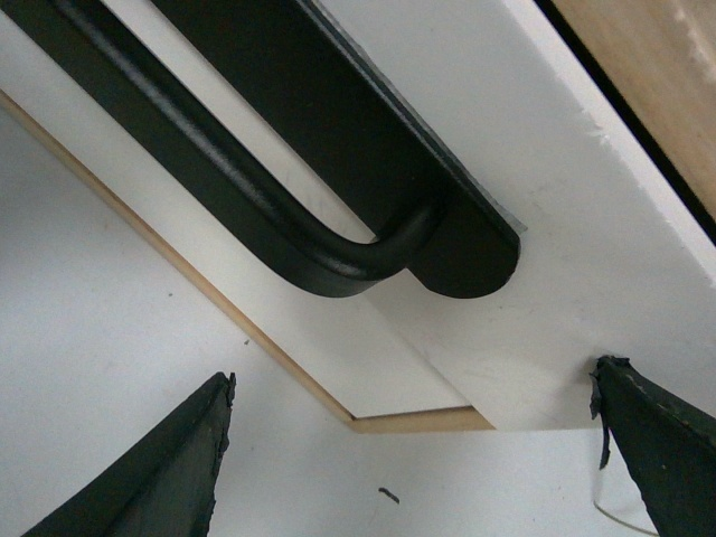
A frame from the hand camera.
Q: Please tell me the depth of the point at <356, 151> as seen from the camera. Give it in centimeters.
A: 9.6
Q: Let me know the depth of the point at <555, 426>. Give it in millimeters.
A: 136
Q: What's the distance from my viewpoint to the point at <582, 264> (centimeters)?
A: 9.3
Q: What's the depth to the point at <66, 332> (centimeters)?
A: 19.4
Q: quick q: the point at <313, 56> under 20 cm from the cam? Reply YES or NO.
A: YES
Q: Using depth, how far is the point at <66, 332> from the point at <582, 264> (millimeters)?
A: 204
